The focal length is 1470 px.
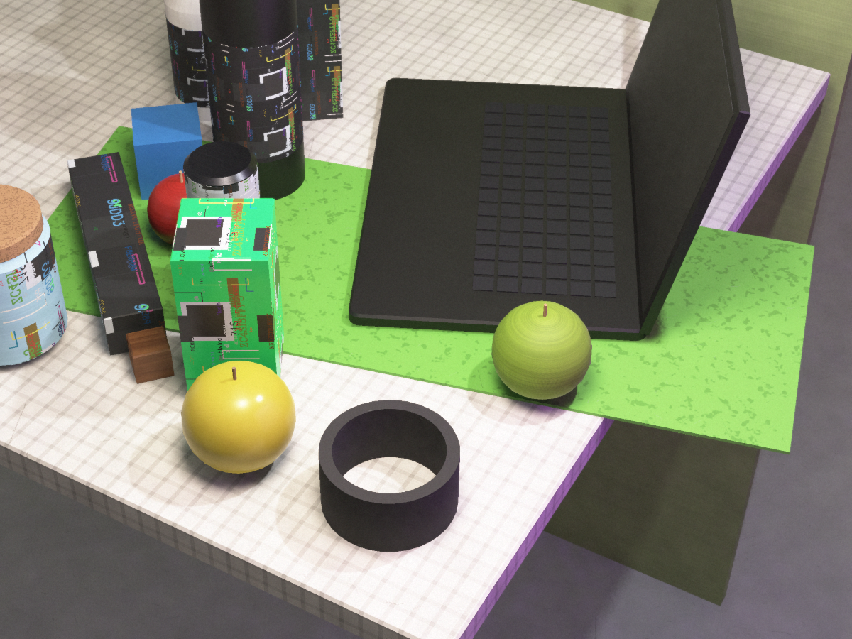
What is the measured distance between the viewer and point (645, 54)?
1.300m

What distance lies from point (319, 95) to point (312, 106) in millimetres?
13

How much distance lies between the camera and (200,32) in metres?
1.272

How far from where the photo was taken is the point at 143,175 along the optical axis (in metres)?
1.225

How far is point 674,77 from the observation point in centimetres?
117.2

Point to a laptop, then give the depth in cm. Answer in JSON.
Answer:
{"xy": [551, 187], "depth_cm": 124.0}

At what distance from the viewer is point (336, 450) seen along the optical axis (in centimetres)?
98.5

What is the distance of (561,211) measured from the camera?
121.5cm

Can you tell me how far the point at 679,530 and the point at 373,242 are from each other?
91.7cm

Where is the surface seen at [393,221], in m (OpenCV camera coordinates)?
(-0.026, -0.081, 1.204)

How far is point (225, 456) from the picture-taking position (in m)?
0.976

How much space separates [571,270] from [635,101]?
22.1cm

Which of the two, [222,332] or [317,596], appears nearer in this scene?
[317,596]

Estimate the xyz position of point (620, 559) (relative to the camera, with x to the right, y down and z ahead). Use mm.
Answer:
(270, 333, 2042)

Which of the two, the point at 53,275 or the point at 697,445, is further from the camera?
the point at 697,445

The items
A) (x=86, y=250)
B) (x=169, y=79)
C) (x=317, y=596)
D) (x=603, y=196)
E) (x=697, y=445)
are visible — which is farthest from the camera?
(x=697, y=445)

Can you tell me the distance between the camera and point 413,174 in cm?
125.3

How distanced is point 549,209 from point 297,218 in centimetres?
21.0
